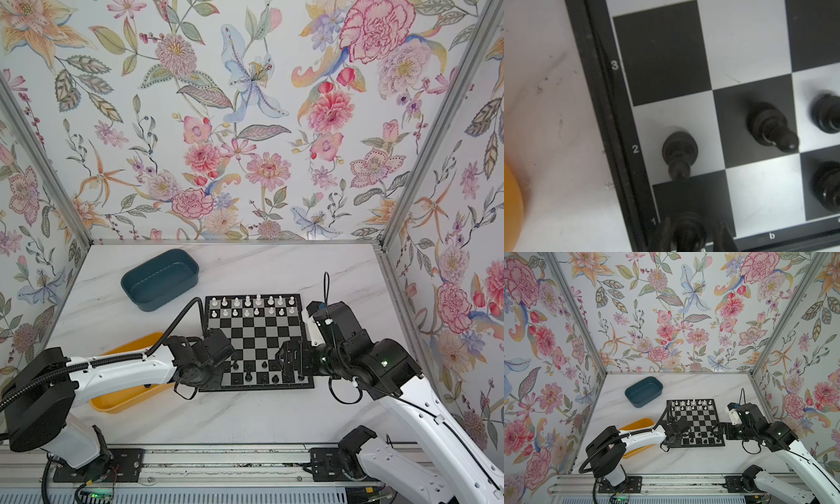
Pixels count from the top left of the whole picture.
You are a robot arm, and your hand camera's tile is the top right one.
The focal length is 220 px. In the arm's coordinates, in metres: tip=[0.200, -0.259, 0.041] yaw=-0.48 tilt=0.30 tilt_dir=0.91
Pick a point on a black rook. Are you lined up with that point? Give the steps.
Black rook: pixel (688, 236)
Spot straight below the gripper: (691, 237)
Gap right in the picture ≈ -0.001 m
Gap up in the picture ≈ 0.000 m
Picture right, in the arm's axes = (cos(yaw), sin(yaw)) = (cos(-0.48), sin(-0.48)) = (0.887, -0.462)
Picture up, in the arm's axes = (-sin(yaw), cos(yaw)) = (0.462, 0.887)
Move = gap right × picture right + gap up × picture up = -0.001 × (0.887, -0.462) + 0.000 × (0.462, 0.887) = (-0.001, 0.000) m
Target = tip + move = (0.200, -0.259) + (-0.001, 0.000) = (0.199, -0.259) m
Distance to move = √((-0.001)² + 0.000²) = 0.001 m
Lined up (within 0.02 m)? 0.001 < 0.02, so yes
